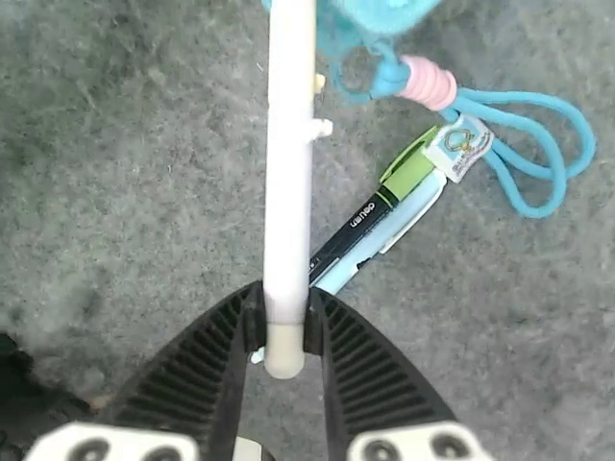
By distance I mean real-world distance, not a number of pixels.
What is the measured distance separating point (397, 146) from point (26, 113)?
170 millimetres

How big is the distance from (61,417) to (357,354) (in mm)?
183

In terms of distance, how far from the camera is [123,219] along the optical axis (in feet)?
0.682

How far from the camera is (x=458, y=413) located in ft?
0.809

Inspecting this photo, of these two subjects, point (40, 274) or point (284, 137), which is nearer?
point (284, 137)

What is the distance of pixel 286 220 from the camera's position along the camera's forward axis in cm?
12.3

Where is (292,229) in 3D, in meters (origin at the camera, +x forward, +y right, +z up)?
(0.123, -0.007, 0.001)

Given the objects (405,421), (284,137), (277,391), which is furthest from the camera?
(277,391)

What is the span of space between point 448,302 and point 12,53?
0.778 ft

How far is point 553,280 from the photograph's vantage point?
23.4cm

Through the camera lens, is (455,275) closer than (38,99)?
No

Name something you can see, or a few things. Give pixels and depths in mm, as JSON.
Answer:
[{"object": "green-and-black pen", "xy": [370, 213], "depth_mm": 207}, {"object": "light blue pen", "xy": [394, 235], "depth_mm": 215}, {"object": "white pen", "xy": [288, 173], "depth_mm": 121}]

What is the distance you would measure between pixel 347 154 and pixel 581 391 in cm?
19.4

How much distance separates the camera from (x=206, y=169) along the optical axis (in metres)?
0.205

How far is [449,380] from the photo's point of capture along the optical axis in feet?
0.792

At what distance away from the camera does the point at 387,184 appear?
0.672 feet

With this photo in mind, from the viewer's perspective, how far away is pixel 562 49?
20.8cm

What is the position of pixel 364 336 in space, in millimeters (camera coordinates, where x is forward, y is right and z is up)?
(108, 12, -26)
